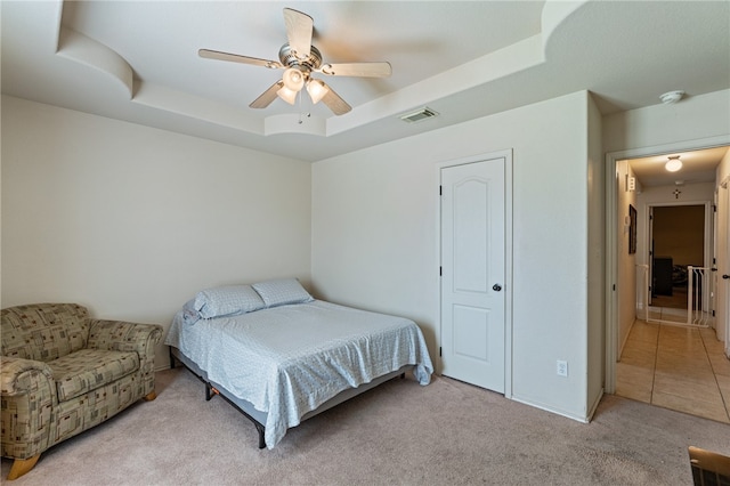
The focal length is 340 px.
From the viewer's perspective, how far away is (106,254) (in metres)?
3.13

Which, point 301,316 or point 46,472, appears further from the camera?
point 301,316

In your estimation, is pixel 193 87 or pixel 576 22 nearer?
pixel 576 22

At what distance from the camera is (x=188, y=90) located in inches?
116

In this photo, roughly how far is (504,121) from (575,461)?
2490 millimetres

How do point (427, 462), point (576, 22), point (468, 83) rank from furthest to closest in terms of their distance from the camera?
1. point (468, 83)
2. point (427, 462)
3. point (576, 22)

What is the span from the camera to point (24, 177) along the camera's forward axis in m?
2.73

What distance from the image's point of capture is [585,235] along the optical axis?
2.46m

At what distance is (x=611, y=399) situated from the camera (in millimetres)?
2832

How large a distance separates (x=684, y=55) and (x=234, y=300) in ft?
12.4

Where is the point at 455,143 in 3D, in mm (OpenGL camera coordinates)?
(855, 941, -3201)

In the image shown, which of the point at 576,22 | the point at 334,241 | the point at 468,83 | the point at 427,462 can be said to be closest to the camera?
the point at 576,22

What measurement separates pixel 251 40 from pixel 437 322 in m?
2.79

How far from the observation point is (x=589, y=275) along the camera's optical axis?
2516mm

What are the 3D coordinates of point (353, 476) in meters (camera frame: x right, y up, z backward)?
(-0.07, -1.32, -1.92)

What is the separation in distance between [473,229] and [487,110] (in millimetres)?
1025

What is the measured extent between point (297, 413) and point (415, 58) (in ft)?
8.20

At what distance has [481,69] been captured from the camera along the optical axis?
2385mm

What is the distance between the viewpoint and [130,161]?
10.7 ft

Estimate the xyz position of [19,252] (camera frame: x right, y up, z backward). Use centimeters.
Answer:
(-275, -8, -271)

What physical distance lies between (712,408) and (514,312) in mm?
1652

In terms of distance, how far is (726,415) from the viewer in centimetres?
256
